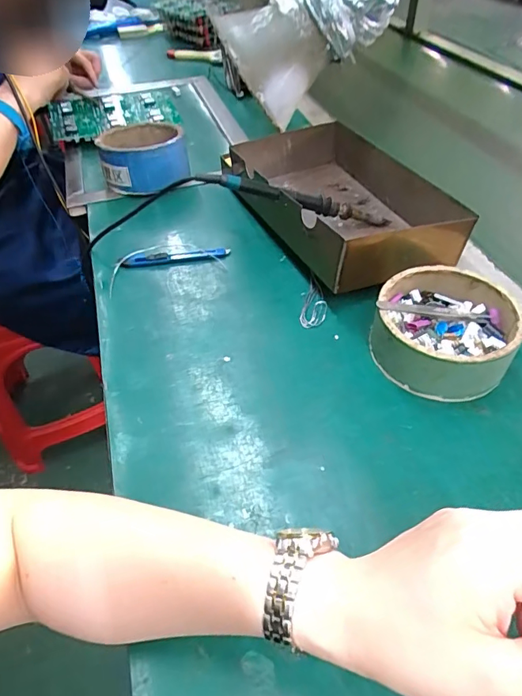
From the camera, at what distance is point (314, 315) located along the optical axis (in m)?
0.468

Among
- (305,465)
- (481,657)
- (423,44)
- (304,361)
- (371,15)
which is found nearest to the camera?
(481,657)

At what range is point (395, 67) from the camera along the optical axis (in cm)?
125.2

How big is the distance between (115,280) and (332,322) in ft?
0.826

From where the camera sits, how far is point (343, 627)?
197 millimetres

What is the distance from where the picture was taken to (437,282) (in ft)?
1.425

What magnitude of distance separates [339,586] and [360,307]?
0.307m

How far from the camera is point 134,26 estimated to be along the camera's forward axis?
150.9 cm

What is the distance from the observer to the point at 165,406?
39.9cm

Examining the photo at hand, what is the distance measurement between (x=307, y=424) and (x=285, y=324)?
12.0 cm

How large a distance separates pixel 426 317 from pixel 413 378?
0.222ft

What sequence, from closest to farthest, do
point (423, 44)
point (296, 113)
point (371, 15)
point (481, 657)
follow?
point (481, 657)
point (371, 15)
point (296, 113)
point (423, 44)

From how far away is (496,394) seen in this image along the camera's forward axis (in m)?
0.393

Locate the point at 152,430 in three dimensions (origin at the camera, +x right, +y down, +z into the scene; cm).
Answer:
(-9.1, 6.9, 38.1)

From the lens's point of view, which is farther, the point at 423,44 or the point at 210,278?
the point at 423,44

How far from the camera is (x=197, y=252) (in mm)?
547

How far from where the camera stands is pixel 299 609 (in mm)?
207

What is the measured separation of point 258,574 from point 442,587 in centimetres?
8.4

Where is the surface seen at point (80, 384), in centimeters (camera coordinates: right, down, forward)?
(-56.7, 11.5, 143.4)

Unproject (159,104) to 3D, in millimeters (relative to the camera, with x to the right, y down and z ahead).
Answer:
(-205, -490, 917)

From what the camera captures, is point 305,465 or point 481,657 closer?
point 481,657

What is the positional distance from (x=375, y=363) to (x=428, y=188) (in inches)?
8.75
